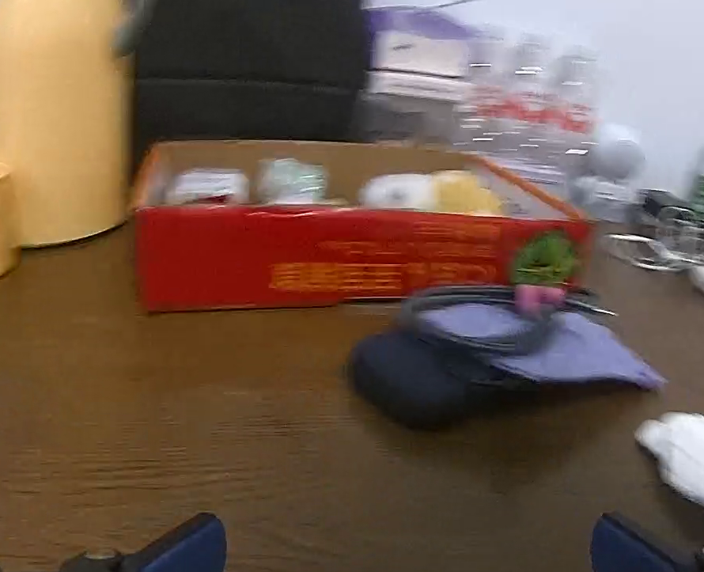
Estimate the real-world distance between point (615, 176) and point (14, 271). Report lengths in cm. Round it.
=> 70 cm
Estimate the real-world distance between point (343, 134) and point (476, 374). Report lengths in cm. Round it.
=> 39 cm
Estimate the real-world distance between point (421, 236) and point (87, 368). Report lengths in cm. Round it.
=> 22 cm
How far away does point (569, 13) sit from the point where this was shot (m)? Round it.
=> 0.67 m
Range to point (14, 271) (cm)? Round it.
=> 41 cm
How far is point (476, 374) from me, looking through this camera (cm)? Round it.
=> 29 cm
